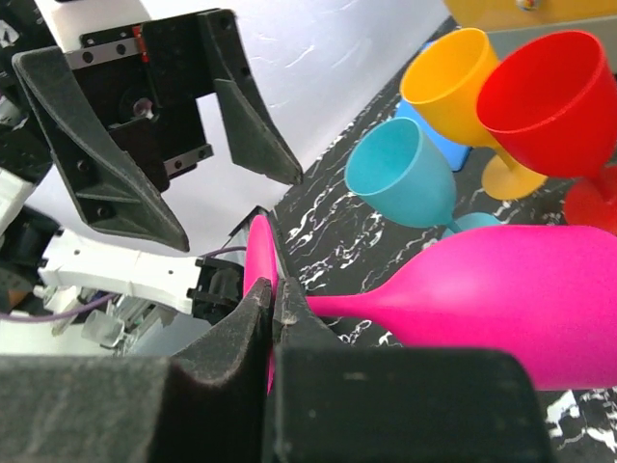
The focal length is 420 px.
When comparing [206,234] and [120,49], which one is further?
[206,234]

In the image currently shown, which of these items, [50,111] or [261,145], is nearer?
[50,111]

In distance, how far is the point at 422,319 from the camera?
0.176 meters

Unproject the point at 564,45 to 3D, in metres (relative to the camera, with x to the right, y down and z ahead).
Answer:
(0.179, -0.130, 0.297)

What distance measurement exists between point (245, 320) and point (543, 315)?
0.129m

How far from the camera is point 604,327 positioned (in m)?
0.173

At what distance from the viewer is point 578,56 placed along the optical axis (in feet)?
0.969

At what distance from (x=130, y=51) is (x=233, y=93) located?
0.209ft

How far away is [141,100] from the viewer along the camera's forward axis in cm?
25.7

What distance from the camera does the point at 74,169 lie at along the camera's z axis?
0.740ft

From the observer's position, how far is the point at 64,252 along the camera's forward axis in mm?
511

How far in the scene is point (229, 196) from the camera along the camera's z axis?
837 millimetres

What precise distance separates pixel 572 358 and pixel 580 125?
6.69 inches

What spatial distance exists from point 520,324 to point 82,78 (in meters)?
0.248

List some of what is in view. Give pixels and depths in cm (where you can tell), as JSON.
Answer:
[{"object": "red cup", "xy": [552, 96], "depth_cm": 33.4}, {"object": "orange cup", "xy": [456, 82]}, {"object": "teal cup", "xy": [398, 174]}]

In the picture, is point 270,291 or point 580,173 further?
point 580,173

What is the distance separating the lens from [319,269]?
0.630m

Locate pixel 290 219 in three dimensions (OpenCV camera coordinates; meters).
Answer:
(-0.033, -0.022, 0.764)
